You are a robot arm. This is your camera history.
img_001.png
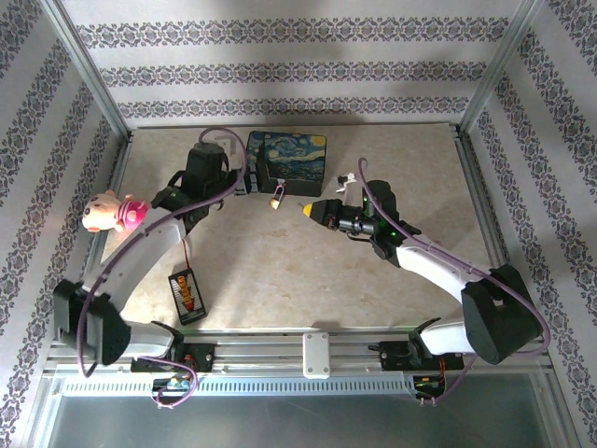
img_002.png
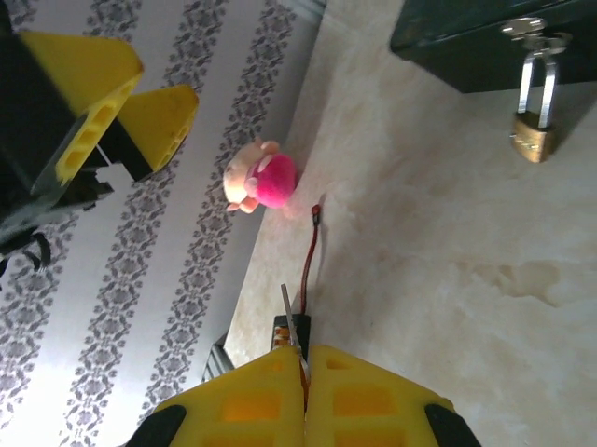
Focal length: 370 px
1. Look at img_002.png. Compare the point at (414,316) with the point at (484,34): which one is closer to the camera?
The point at (414,316) and the point at (484,34) differ in depth, and the closer of them is the point at (484,34).
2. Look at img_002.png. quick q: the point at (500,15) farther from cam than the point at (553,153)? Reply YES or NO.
NO
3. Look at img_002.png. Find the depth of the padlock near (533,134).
The distance between the lens and the padlock near (533,134) is 23.6 cm.
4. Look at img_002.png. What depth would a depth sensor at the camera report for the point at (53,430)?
Looking through the camera, the point at (53,430) is about 65.5 cm away.
